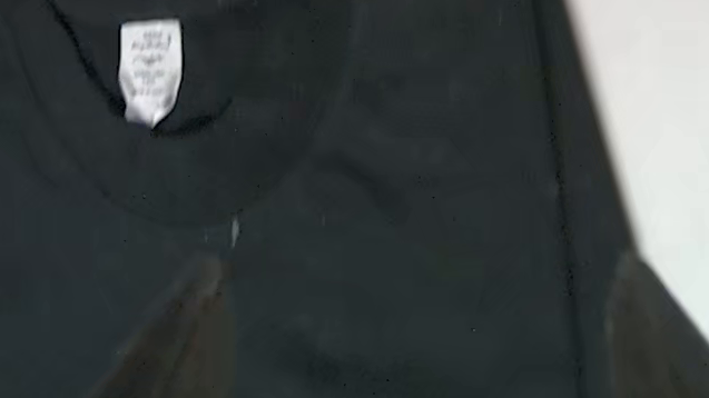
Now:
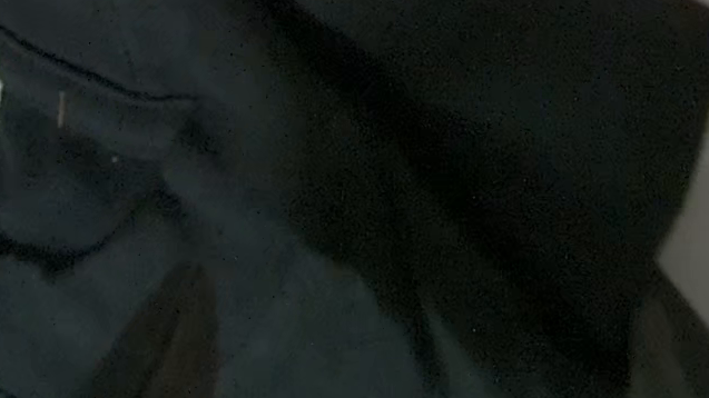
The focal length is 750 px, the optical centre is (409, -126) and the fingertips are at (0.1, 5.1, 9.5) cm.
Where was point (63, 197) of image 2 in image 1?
[233, 46]
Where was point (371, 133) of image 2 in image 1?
out of view
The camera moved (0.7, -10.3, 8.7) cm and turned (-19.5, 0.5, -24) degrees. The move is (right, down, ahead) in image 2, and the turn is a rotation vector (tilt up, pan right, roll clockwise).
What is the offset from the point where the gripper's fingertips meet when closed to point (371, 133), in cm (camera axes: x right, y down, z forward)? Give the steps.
In image 1: out of view, so can't triangulate
Depth by eye ≈ 10.9 cm
Right of the camera ≈ -0.6 cm
Down from the camera ≈ 3.5 cm
From the fingertips = (right, down, depth) - fingertips = (-0.6, 3.5, 10.9) - (0.1, 5.1, 9.5) = (-0.7, -1.6, 1.4) cm
Between the fingers? no
